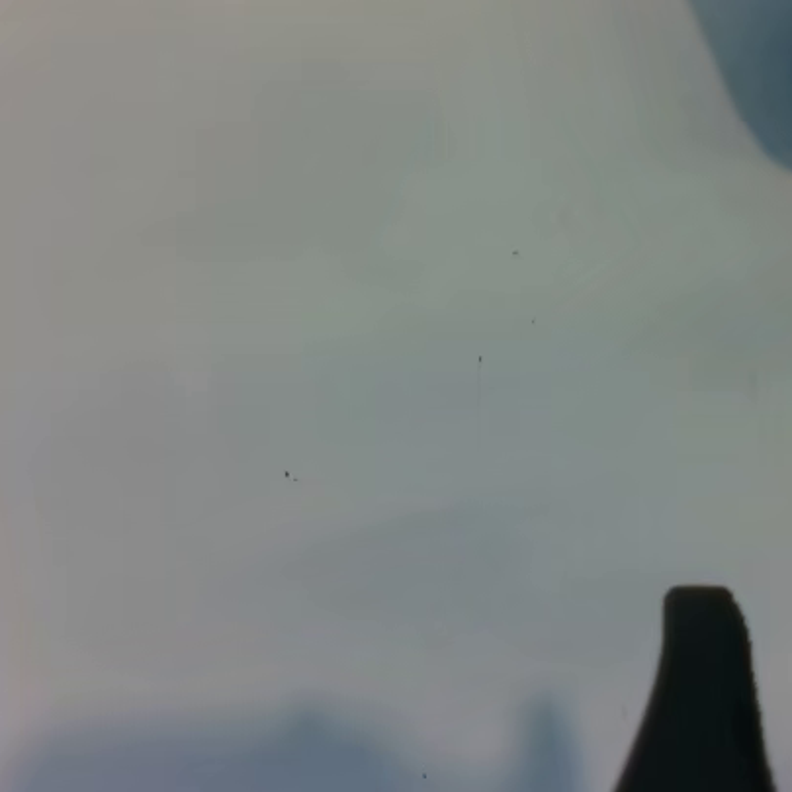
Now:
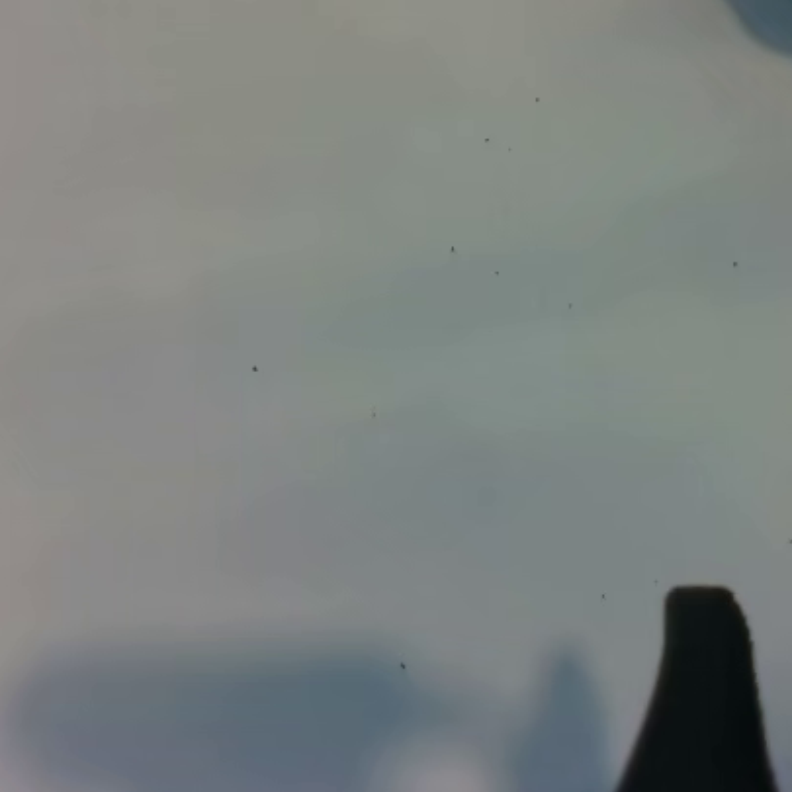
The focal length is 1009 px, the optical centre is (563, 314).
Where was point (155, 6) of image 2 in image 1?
[196, 119]
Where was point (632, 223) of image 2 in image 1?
[653, 338]
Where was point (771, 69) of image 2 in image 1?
[788, 188]
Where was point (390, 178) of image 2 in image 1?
[417, 290]
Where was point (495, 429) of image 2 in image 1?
[516, 544]
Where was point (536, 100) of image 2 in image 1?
[561, 215]
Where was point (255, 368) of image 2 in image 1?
[281, 478]
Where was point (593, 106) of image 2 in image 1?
[615, 222]
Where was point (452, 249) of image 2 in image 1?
[477, 361]
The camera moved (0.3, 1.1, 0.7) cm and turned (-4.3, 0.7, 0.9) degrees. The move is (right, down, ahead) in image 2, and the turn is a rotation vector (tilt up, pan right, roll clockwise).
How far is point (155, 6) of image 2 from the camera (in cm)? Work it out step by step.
Match in image 1: (196, 119)
Lens distortion: small
Without the rotation = (196, 119) rotated by (4.3, -0.7, -0.9) degrees = (172, 44)
Disparity in y = 44 - 6 = 38 px
Pixels from centre = 44 - 314 = -270 px
Depth = (focal length · move down - pixels from centre · move ahead) / disparity = (1009 · 1.1 - (-270) · 0.7) / 38 = (1109.9 - (-189)) / 38 = 1298.9 / 38 = 34.2 cm
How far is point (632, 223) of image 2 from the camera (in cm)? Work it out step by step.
Match in image 1: (653, 338)
Lens distortion: small
Without the rotation = (653, 338) rotated by (4.3, -0.7, -0.9) degrees = (640, 261)
Disparity in y = 261 - 223 = 38 px
Pixels from centre = 261 - 314 = -53 px
Depth = (focal length · move down - pixels from centre · move ahead) / disparity = (1009 · 1.1 - (-53) · 0.7) / 38 = (1109.9 - (-37.1)) / 38 = 1147 / 38 = 30.2 cm
